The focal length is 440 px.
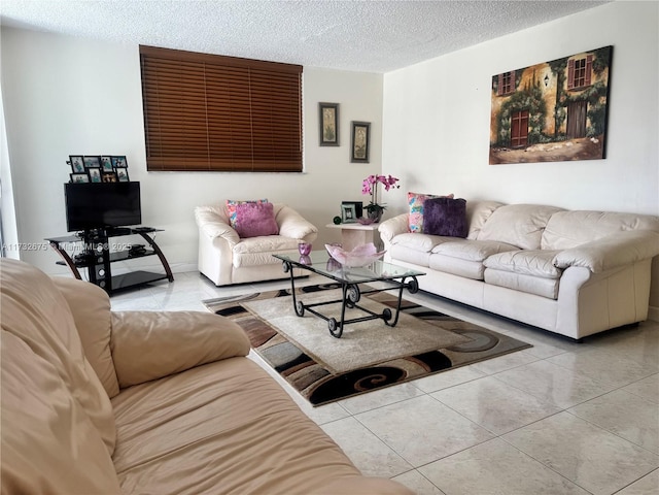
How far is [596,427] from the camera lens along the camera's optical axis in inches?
76.4

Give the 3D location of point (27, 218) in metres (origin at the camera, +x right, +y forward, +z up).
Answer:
(-2.90, 4.26, 0.28)

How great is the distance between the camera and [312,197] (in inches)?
223

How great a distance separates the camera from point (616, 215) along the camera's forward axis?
332cm

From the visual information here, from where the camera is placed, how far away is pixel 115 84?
14.7ft

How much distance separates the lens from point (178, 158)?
487 cm

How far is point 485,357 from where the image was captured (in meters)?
2.68

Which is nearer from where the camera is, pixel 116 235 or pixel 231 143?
pixel 116 235

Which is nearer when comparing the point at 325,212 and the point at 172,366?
the point at 172,366

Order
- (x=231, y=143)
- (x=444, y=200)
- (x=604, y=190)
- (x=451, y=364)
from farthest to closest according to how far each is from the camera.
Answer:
(x=231, y=143), (x=444, y=200), (x=604, y=190), (x=451, y=364)

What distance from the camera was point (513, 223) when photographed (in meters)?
3.90

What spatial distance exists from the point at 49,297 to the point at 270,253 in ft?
10.4

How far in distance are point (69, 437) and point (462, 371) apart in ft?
7.00

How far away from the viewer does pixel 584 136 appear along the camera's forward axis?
3.66 m

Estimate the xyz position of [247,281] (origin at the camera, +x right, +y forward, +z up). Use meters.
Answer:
(-0.81, 4.40, -0.33)

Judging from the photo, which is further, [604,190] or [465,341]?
[604,190]

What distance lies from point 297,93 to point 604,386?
14.7ft

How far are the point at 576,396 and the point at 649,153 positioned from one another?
2.12m

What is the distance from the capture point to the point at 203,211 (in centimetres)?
465

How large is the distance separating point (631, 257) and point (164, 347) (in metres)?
2.85

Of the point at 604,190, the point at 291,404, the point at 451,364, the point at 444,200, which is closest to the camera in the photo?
the point at 291,404

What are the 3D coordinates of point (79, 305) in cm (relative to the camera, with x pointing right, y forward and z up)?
(-80, 141, -19)

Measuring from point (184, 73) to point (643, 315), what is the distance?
15.6 ft
